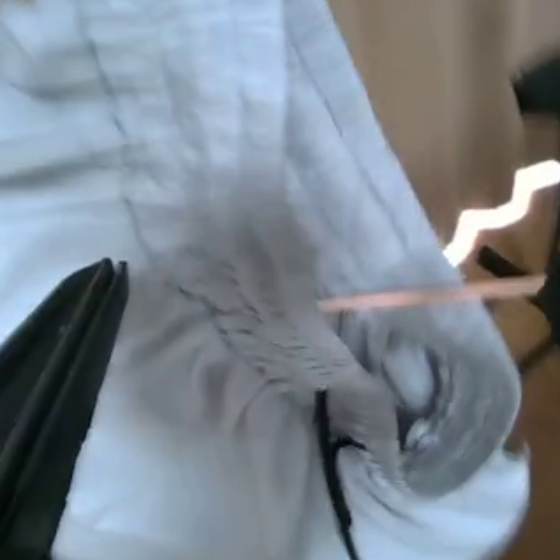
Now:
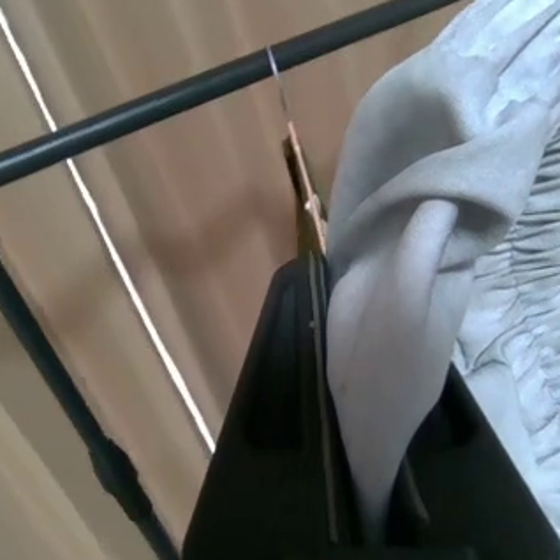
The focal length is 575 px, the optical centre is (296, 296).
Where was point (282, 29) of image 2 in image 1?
out of view
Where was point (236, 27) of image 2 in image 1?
out of view
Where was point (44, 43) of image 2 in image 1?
out of view
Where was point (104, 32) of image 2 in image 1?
out of view
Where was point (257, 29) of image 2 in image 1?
out of view
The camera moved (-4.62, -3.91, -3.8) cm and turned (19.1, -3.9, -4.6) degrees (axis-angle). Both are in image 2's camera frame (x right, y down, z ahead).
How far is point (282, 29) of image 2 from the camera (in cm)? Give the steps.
In image 1: out of view, so can't triangulate
Depth by eye: about 70.5 cm
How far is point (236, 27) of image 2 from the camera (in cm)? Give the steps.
In image 1: out of view, so can't triangulate
Depth by eye: about 67.8 cm
